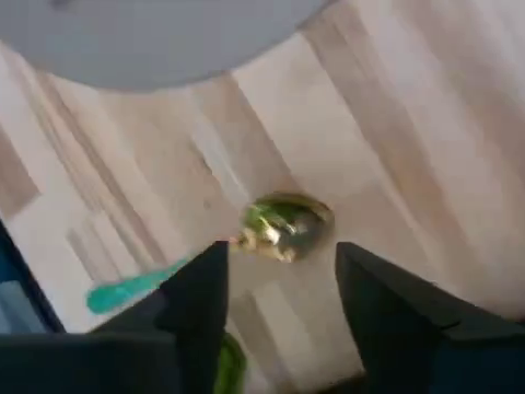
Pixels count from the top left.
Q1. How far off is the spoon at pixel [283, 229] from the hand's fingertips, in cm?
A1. Approximately 9.6 cm.

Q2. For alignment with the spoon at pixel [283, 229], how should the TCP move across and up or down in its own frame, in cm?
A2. Right: 0.7 cm and down: 3.3 cm.

